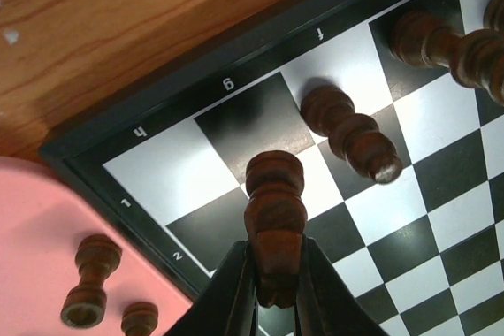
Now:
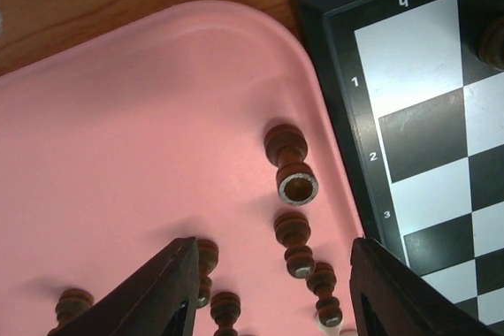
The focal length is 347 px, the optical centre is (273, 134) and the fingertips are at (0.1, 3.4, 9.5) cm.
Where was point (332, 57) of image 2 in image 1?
[93, 187]
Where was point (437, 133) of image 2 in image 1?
[233, 226]
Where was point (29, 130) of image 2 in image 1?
out of view
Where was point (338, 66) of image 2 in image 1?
[104, 193]
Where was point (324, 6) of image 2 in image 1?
[60, 151]
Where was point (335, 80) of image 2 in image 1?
[106, 204]
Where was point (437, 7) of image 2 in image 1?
[178, 130]
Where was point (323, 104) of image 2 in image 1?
[107, 224]
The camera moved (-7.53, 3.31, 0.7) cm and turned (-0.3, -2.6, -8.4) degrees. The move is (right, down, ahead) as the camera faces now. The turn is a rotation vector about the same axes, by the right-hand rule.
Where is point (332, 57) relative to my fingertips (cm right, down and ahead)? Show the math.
In image 1: (93, 187)
Lens distortion: small
Corrected for the turn = (93, 187) rotated by (0.3, 2.6, 8.4) degrees = (107, 159)
Parallax in x = 107 − 332 = -225 px
Pixels from centre = 107 − 273 = -166 px
Depth = (focal length × move right − pixels from centre × move ahead) / parallax = (347 × (-7.53) − (-166) × 0.7) / (-225) = (-2612.91 − (-116.2)) / (-225) = -2496.71 / (-225) = 11.1 cm
Right of the camera = (x − centre x) × depth / focal length = (332 − 273) × 11.1 / 347 = 1.9 cm
Down from the camera = (y − centre y) × depth / focal length = (57 − 134) × 11.1 / 347 = -2.5 cm
Offset = (right, down, depth) − fingertips = (1.9, -2.5, 11.1) − (0.1, 3.4, 9.5) = (1.8, -5.9, 1.6) cm
Between the fingers? no
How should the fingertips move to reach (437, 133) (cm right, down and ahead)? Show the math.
In image 1: (233, 226)
Lens distortion: small
Corrected for the turn = (233, 226) rotated by (0.3, 2.6, 8.4) degrees = (236, 218)
Parallax in x = 236 − 437 = -201 px
Pixels from centre = 236 − 273 = -37 px
Depth = (focal length × move right − pixels from centre × move ahead) / parallax = (347 × (-7.53) − (-37) × 0.7) / (-201) = (-2612.91 − (-25.9)) / (-201) = -2587.01 / (-201) = 12.9 cm
Right of the camera = (x − centre x) × depth / focal length = (437 − 273) × 12.9 / 347 = 6.1 cm
Down from the camera = (y − centre y) × depth / focal length = (133 − 134) × 12.9 / 347 = 0.0 cm
Offset = (right, down, depth) − fingertips = (6.1, 0.0, 12.9) − (0.1, 3.4, 9.5) = (6.0, -3.4, 3.4) cm
Between the fingers? no
